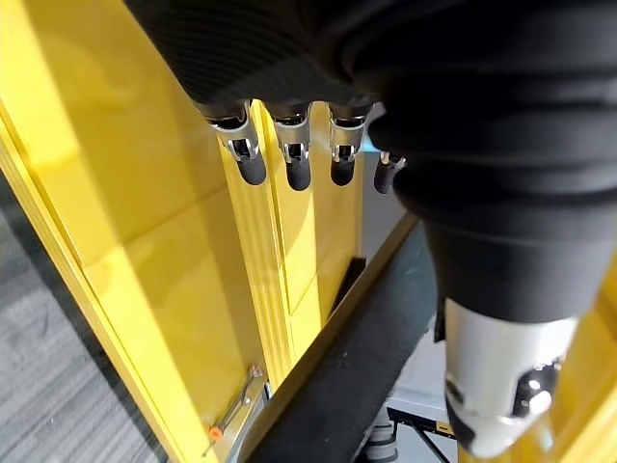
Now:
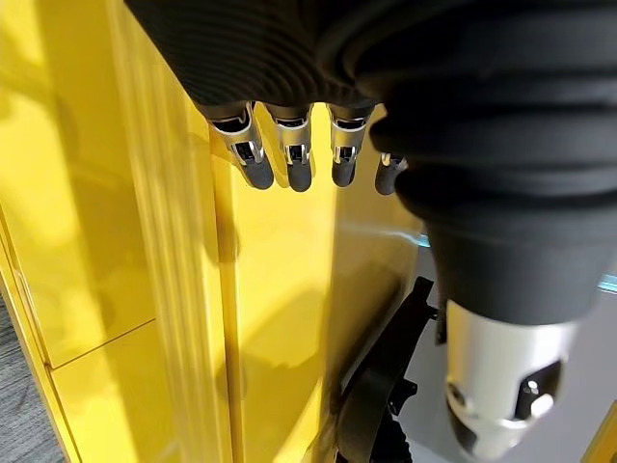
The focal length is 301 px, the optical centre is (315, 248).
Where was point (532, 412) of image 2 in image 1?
on the gripper
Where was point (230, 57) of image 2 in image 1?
on the gripper
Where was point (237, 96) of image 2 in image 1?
on the gripper
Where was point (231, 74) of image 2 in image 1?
on the gripper
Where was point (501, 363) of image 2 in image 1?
on the gripper
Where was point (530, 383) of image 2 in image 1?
on the gripper
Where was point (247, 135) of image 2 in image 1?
on the gripper
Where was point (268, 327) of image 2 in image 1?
hidden
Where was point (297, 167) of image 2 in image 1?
on the gripper
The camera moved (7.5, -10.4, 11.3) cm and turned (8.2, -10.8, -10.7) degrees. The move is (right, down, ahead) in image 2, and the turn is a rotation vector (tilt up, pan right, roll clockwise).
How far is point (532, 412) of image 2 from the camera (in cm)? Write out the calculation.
In image 1: it moves with the camera, so can't triangulate
Depth: about 6.7 cm
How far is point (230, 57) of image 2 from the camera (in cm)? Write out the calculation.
In image 1: it moves with the camera, so can't triangulate
Depth: about 7.0 cm
